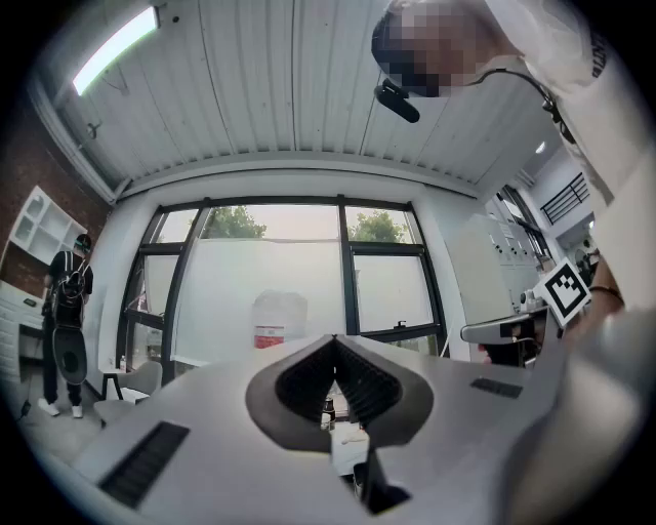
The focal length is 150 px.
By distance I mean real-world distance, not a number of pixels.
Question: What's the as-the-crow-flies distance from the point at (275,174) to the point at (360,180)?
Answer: ~0.90 metres

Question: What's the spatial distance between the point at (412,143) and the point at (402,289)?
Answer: ~1.61 metres

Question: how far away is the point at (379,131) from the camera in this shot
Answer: ~1.28 metres

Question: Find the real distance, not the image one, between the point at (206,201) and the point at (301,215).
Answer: ~1.24 metres

